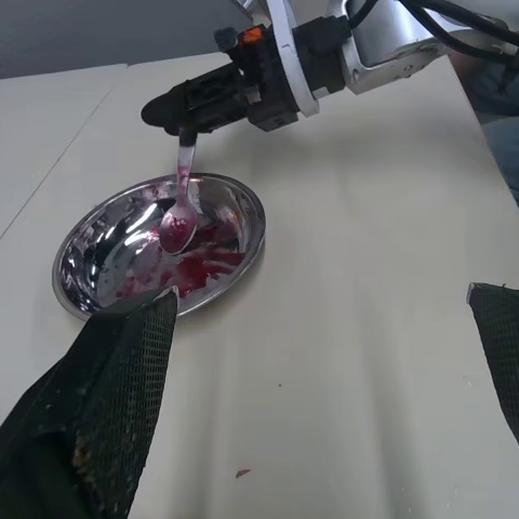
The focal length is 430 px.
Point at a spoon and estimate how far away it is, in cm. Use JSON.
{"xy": [177, 226], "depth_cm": 29.7}
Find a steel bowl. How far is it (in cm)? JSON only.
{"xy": [110, 258], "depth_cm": 28.9}
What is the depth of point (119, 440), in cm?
6.8
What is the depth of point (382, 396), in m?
0.203
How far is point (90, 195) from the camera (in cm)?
36.3
